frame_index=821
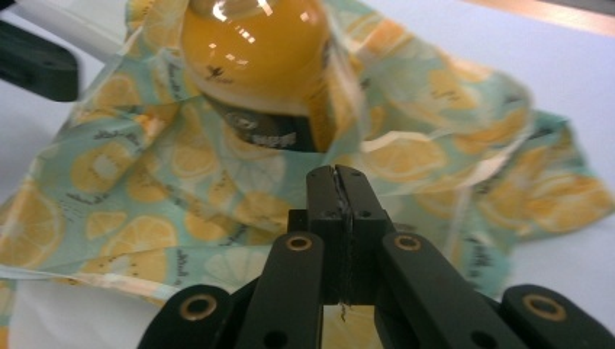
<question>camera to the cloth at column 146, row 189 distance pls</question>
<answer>8.3 inches.</answer>
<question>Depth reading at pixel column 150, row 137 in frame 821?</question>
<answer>8.2 inches.</answer>
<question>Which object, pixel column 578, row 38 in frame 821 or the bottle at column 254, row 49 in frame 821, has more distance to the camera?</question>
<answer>Pixel column 578, row 38 in frame 821.</answer>
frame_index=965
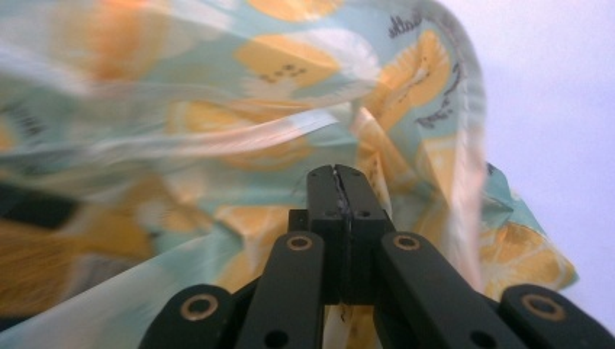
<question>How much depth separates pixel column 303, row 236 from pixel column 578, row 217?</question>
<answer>2.1 inches.</answer>
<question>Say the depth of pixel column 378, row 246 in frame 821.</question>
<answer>2.9 inches.</answer>
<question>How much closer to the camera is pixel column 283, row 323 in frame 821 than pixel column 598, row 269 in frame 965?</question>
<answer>2.6 inches.</answer>
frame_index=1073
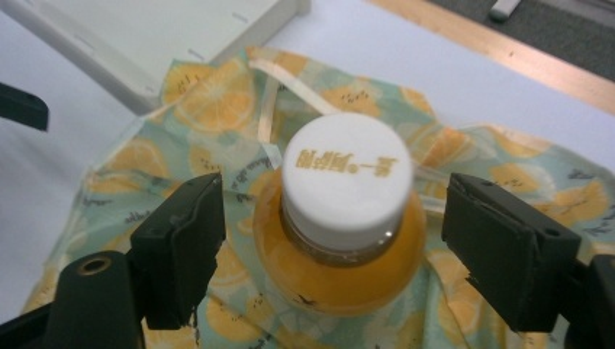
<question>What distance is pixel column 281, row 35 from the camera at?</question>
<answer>12.4 inches.</answer>
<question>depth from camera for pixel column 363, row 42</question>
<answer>12.2 inches.</answer>
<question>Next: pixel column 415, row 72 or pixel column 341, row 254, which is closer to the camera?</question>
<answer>Pixel column 341, row 254.</answer>
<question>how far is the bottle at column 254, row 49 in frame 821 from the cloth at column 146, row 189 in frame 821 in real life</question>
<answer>5.8 inches.</answer>
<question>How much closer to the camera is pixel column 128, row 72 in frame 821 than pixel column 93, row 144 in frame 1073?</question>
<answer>3.1 inches.</answer>
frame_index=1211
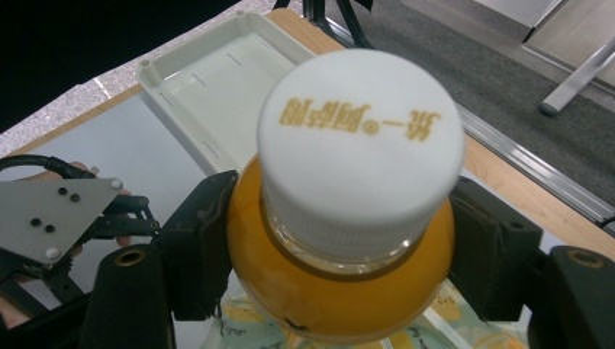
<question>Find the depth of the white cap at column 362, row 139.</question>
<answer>2.0 inches.</answer>
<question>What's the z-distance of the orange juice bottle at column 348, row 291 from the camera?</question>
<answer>2.7 inches.</answer>
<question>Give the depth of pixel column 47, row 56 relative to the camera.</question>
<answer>39.4 inches.</answer>
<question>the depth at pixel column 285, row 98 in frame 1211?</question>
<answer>2.2 inches.</answer>
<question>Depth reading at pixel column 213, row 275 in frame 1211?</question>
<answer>2.9 inches.</answer>
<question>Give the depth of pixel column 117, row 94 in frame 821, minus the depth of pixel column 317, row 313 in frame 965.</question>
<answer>5.8 inches.</answer>
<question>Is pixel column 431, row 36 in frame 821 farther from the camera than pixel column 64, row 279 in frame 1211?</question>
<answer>Yes.</answer>
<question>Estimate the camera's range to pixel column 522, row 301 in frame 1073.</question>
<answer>2.7 inches.</answer>
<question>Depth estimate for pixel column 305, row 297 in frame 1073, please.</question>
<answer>3.9 inches.</answer>
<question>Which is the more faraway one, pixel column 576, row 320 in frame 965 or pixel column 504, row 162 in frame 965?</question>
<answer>Pixel column 504, row 162 in frame 965.</answer>
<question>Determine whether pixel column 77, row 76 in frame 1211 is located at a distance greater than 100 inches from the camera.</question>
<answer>No.</answer>
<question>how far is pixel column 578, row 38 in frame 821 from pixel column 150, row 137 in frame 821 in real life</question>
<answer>13.8 inches.</answer>
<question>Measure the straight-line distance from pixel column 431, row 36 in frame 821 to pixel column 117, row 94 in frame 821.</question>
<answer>10.3 inches.</answer>
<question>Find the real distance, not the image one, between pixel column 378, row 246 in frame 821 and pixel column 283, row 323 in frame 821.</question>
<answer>1.3 inches.</answer>
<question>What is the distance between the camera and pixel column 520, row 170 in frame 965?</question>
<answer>5.3 inches.</answer>
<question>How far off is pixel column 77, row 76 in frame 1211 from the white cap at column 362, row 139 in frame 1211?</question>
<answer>54.6 inches.</answer>
